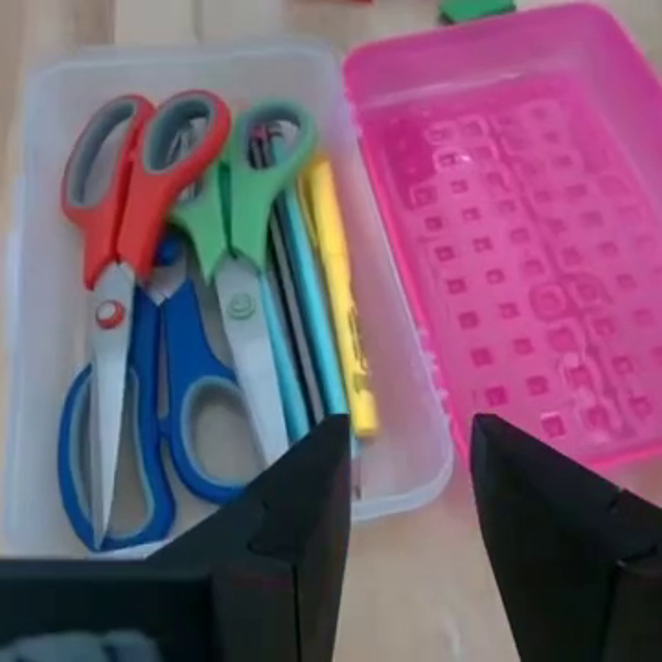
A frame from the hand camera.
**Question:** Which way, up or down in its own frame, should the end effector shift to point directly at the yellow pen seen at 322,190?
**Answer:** up

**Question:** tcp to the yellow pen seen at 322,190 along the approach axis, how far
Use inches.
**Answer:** approximately 6.5 in

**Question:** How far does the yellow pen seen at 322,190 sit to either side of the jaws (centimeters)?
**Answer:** 2.3 cm to the left

